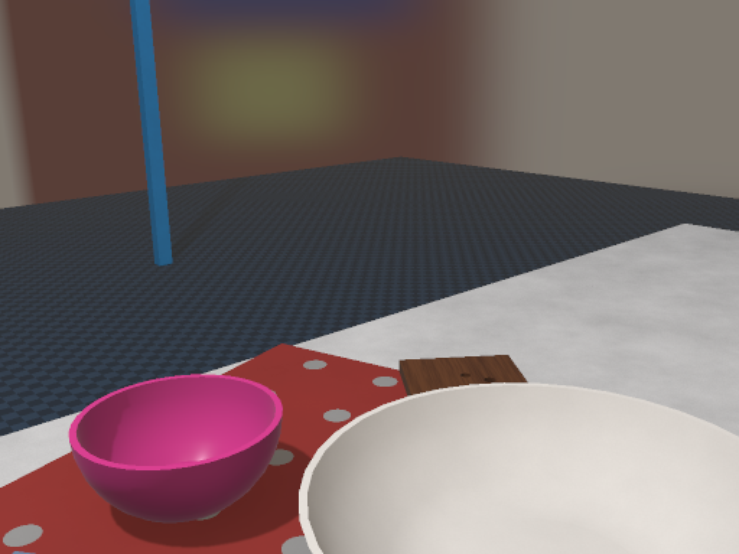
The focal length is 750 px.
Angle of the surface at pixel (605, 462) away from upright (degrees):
48
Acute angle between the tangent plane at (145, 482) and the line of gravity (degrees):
8
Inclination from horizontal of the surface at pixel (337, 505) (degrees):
53
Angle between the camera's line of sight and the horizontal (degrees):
16
